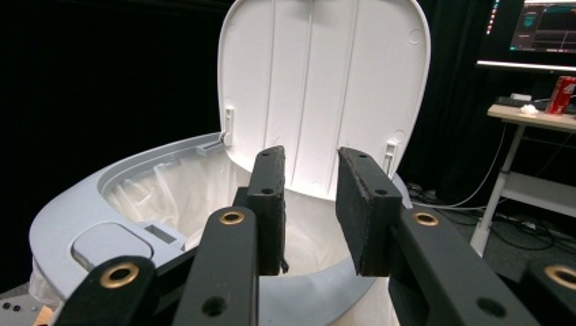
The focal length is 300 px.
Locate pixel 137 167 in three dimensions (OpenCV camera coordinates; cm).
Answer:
(-11.0, 0.3, 21.7)

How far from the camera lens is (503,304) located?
0.049 metres

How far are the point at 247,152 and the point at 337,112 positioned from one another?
9.4 cm

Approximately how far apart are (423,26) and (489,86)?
1.833m

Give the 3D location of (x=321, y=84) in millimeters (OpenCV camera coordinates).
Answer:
(25, -57, 213)

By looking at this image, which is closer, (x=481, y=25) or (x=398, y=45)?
(x=398, y=45)

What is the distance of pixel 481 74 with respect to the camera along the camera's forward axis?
1.642 m

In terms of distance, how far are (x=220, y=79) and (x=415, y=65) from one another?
0.522 ft

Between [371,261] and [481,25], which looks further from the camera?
[481,25]

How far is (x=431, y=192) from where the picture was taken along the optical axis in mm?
2001

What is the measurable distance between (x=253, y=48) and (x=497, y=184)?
170.4 centimetres

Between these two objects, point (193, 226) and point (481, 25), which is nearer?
point (193, 226)

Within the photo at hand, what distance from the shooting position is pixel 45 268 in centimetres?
12.2

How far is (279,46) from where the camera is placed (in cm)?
22.3

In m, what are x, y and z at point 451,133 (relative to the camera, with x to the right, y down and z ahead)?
(1.019, -0.187, 1.812)

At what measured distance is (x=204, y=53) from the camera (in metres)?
1.206

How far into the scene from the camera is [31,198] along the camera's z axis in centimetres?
84.7

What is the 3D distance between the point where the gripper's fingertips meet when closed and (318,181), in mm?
122

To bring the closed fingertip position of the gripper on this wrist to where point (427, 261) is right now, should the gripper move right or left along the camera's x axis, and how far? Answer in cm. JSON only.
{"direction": "right", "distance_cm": 1.9}

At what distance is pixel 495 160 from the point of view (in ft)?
5.441

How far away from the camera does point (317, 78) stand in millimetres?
214

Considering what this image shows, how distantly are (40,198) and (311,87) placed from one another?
1.001 m

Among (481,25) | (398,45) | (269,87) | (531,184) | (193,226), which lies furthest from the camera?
(481,25)

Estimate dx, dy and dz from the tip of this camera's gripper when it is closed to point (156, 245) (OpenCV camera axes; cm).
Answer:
(-6.7, 2.8, 1.9)

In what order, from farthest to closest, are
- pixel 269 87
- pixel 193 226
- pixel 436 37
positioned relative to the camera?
pixel 436 37 → pixel 193 226 → pixel 269 87

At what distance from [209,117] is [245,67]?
1139 mm

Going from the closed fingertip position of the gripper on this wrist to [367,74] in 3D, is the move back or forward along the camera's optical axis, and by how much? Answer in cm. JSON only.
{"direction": "forward", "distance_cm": 8.0}
